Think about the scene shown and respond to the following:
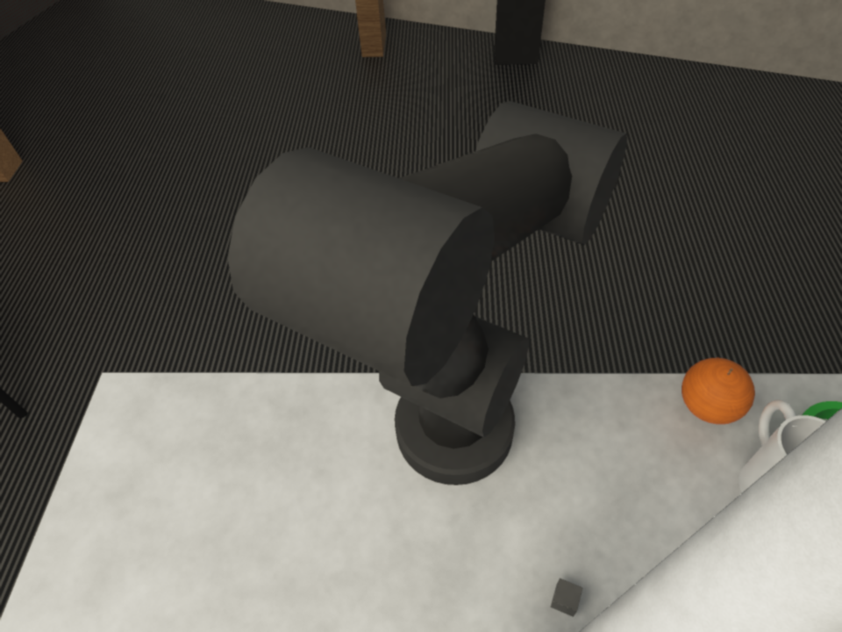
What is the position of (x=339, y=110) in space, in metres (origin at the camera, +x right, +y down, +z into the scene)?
(-0.365, -0.925, 2.746)

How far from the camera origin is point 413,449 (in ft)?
2.13

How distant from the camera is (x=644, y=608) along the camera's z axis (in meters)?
0.22

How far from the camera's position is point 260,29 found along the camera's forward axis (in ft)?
10.61

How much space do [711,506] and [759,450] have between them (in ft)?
0.25

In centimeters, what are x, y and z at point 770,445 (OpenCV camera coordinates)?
(33.6, 12.4, 58.7)

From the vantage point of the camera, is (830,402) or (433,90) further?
(433,90)

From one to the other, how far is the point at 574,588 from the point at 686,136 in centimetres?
239.4

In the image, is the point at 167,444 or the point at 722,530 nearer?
the point at 722,530

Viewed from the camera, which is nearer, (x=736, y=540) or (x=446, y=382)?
(x=736, y=540)

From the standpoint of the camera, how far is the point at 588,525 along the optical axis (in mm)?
629

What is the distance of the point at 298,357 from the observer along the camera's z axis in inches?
75.67

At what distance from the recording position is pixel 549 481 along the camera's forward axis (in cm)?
66.0

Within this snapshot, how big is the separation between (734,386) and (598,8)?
271.3 cm

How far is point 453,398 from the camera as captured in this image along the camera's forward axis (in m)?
0.54

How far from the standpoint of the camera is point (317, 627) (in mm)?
580

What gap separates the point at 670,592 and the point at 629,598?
4.1cm

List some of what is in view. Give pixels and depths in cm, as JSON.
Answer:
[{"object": "block", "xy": [567, 597], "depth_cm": 56.7}]
